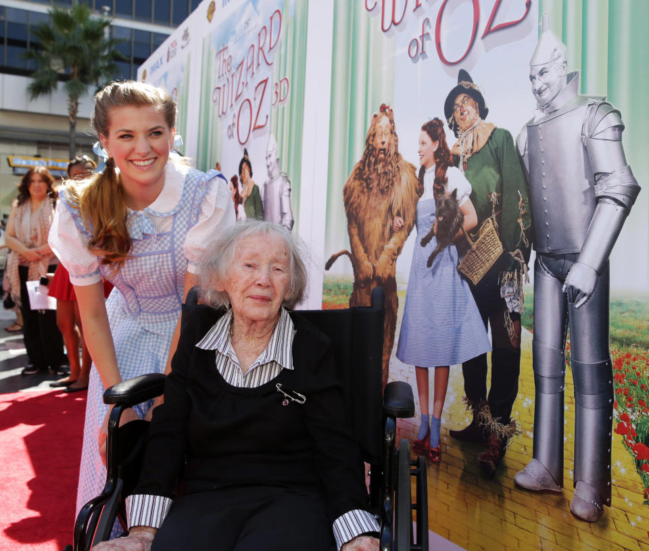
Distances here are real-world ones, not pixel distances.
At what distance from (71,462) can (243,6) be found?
3.19 metres

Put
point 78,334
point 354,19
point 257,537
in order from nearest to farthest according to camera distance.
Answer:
point 257,537, point 354,19, point 78,334

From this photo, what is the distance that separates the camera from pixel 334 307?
287cm

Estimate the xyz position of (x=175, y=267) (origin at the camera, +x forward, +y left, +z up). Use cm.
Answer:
(188, 49, 3)

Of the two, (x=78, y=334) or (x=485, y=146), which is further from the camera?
(x=78, y=334)

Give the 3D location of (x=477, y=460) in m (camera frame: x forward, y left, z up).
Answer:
(2.02, -0.54, -0.65)

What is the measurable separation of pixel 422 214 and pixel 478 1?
79 cm

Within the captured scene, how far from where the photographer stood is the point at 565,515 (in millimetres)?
1713

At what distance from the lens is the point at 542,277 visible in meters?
1.81

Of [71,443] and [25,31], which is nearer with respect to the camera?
[71,443]

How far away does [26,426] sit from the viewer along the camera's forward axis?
3.79 metres

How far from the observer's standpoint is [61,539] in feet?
7.60

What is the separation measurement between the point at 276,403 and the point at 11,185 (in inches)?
905

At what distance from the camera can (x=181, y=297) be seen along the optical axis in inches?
78.1

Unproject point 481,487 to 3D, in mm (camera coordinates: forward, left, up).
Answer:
(2004, -545, -739)

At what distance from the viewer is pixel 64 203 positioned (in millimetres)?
1771

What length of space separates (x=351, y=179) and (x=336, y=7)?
93 cm

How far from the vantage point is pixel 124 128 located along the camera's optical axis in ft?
5.65

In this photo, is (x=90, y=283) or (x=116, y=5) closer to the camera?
(x=90, y=283)

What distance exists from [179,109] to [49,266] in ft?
6.25

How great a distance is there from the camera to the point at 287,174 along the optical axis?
3.41m

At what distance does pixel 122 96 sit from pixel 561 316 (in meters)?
1.48

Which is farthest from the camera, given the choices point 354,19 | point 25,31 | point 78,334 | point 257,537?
point 25,31
